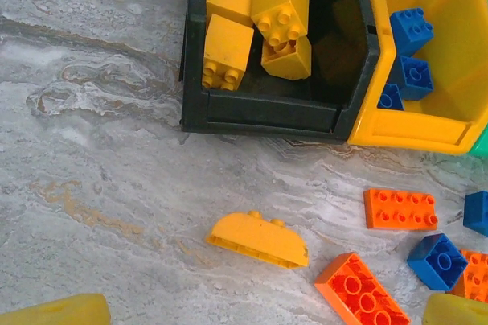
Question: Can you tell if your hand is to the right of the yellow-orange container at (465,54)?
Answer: No.

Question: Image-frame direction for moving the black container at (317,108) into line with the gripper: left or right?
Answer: left

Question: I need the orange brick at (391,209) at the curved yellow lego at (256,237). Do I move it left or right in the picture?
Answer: left

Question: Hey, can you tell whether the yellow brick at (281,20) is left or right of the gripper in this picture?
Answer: right

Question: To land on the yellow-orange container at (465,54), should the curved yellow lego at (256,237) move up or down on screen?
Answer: up

